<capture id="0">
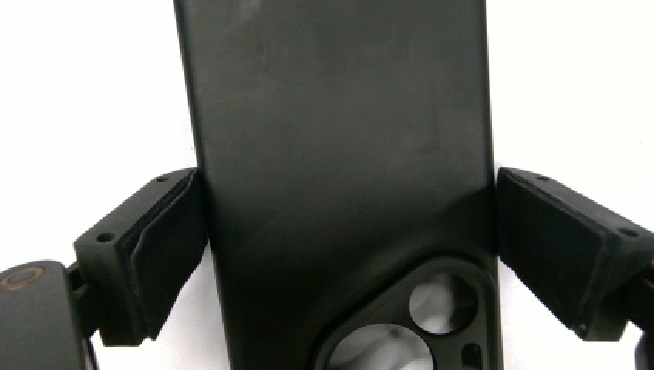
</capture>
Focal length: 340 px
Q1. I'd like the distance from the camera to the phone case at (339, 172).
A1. 8.2 centimetres

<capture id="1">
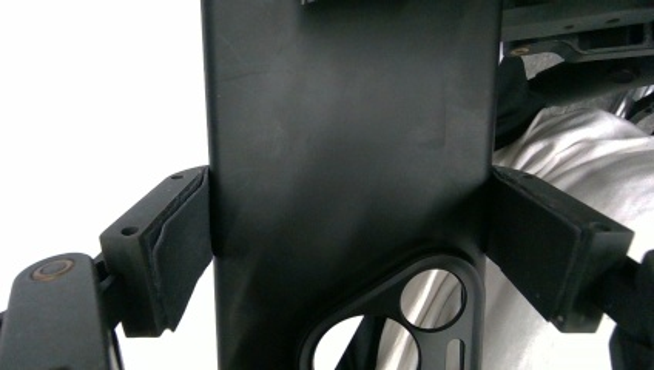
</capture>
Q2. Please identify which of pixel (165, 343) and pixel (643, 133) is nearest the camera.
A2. Pixel (165, 343)

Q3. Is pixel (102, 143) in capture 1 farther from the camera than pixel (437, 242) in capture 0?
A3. Yep

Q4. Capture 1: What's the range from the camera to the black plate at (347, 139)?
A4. 8.1 centimetres

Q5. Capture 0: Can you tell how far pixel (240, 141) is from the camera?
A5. 8.0 centimetres

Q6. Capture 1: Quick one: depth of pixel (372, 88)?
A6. 7.9 centimetres

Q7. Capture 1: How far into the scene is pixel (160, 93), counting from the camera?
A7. 14.9 centimetres

